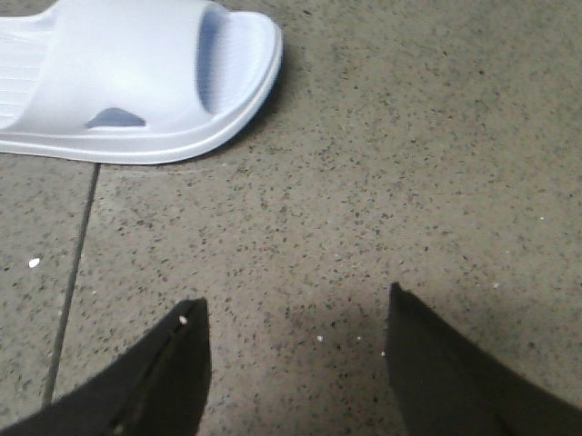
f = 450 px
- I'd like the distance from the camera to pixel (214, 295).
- 23.1 cm.
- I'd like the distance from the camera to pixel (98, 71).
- 23.3 cm.
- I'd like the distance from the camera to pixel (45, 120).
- 23.6 cm.
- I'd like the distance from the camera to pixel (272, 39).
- 26.3 cm.
